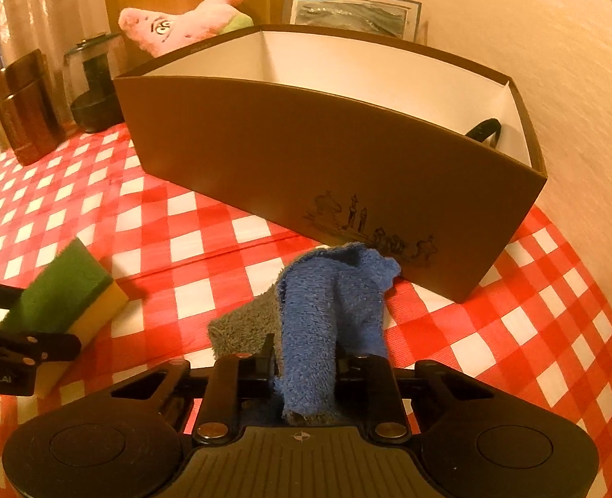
camera depth of the pink plush at pixel (x=179, y=21): 35 cm
the sponge at pixel (x=58, y=289) distance from lens: 16 cm
farther from camera (the open brown box at pixel (x=302, y=159) vs the blue cloth at pixel (x=326, y=297)): the open brown box
